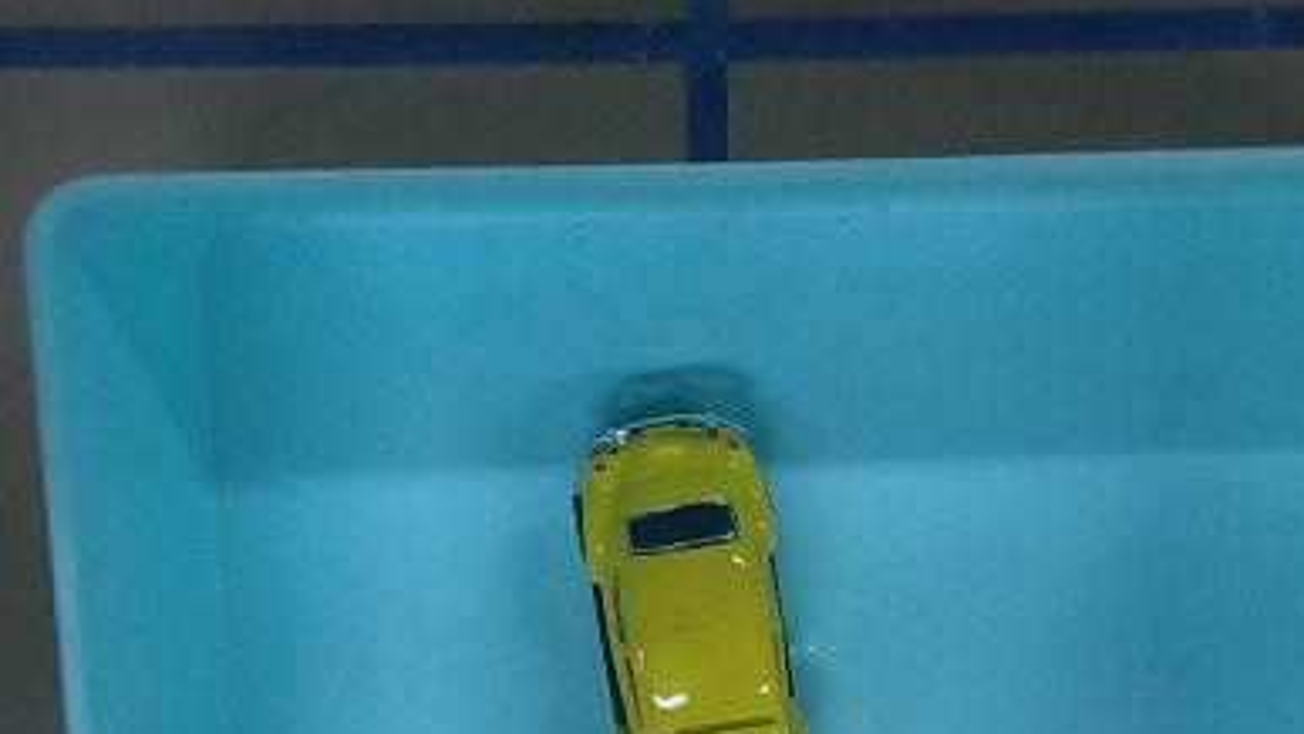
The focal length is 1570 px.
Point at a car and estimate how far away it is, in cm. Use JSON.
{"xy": [678, 530], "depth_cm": 36.9}
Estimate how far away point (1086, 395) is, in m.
0.396
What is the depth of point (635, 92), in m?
0.388
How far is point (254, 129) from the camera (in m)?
0.390
